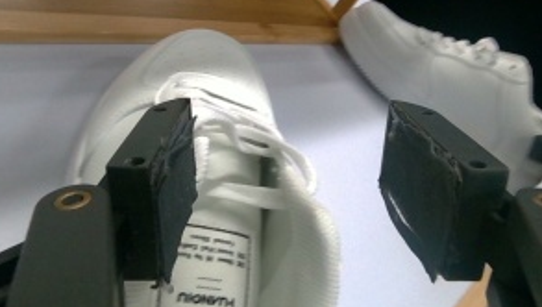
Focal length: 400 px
* **the surface at (182, 246) distance to camera (mm):** 153
* **the surface at (28, 130) distance to camera (mm):** 211
* **deeper object, the surface at (215, 208) vs the surface at (82, 73):** surface at (82, 73)
* **distance from camera to the surface at (208, 106) (mm):** 174
* **the surface at (215, 19) camera depth (mm):** 366
* **the surface at (480, 291) depth from viewpoint (mm):** 332
